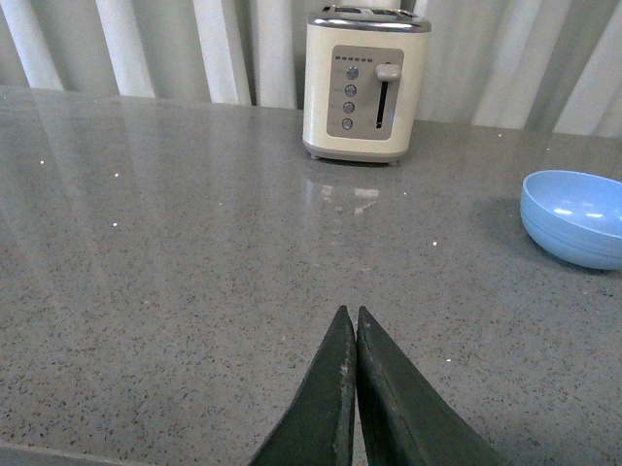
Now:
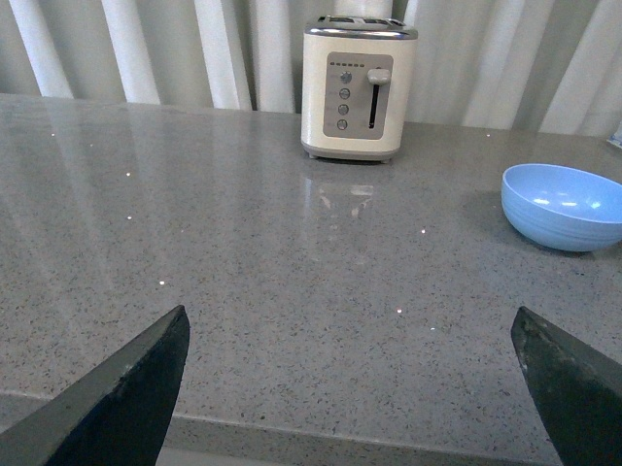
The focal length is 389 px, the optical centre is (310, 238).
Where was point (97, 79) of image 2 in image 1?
[89, 70]
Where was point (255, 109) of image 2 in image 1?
[254, 104]
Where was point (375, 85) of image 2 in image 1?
[384, 82]
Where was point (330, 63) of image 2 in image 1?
[336, 57]
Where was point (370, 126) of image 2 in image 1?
[378, 126]
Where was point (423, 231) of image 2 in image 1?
[434, 243]
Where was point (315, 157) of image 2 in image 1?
[317, 158]
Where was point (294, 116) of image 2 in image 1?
[296, 112]
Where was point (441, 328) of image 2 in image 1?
[458, 360]
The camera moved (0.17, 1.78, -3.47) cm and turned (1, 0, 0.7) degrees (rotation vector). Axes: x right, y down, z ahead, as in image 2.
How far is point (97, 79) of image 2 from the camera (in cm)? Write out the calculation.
Same point in image 1: (89, 70)
Lens distortion: small
With the camera's turn undone = (89, 70) rotated by (-1, 0, -0.7) degrees = (89, 81)
Shift in x = 89 - 97 = -8 px, too small to triangulate
Depth by eye: about 83.1 cm
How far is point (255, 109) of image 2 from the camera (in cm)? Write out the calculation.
Same point in image 1: (254, 104)
Lens distortion: small
With the camera's turn undone = (254, 104) rotated by (-1, 0, -0.7) degrees = (253, 112)
Shift in y = 112 - 109 = 3 px, too small to triangulate
Depth by eye: about 83.4 cm
